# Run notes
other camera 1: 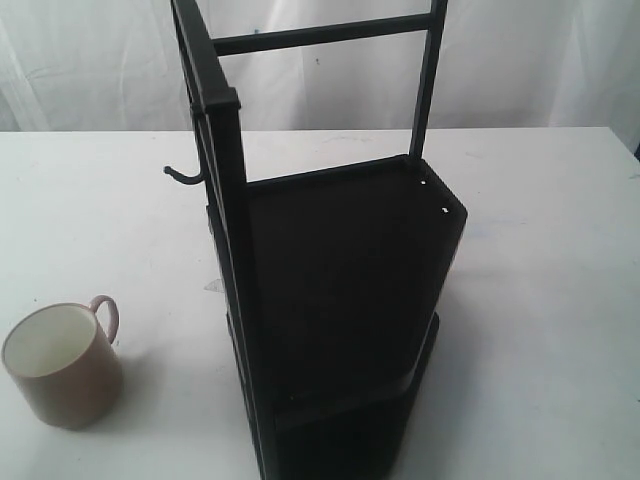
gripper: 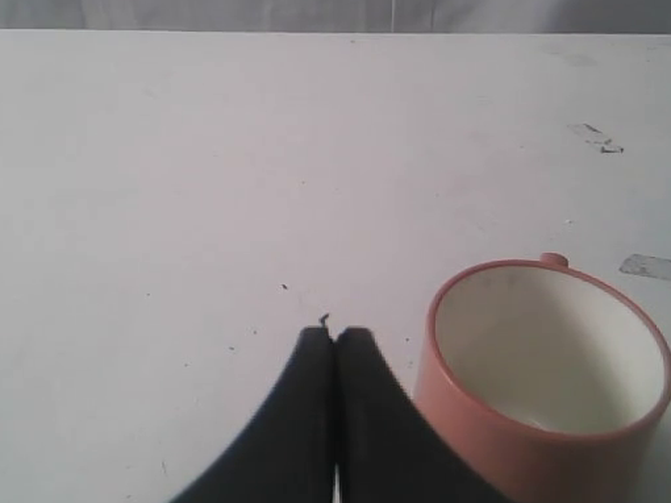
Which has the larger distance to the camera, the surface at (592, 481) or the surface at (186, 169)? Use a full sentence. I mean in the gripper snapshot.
Of the pair the surface at (592, 481) and the surface at (186, 169), the one farther out is the surface at (186, 169).
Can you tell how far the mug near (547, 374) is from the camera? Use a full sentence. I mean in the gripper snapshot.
The camera sees the mug near (547, 374) at a depth of 11.1 in.
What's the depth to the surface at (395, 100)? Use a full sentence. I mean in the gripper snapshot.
Judging by eye, the surface at (395, 100) is 22.8 in from the camera.
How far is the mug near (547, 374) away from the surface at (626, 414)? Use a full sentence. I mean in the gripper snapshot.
Between the mug near (547, 374) and the surface at (626, 414), the distance is 1.7 in.
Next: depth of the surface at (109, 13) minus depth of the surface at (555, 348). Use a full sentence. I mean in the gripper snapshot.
From the camera, the surface at (109, 13) is more distant than the surface at (555, 348) by 20.1 in.
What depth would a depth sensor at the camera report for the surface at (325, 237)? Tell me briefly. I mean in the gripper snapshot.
The surface at (325, 237) is at a depth of 16.1 in.
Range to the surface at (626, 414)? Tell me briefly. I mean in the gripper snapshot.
The surface at (626, 414) sits 9.5 in from the camera.
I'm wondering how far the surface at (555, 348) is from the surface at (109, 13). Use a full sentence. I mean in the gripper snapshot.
A straight line from the surface at (109, 13) to the surface at (555, 348) would be 28.1 in long.
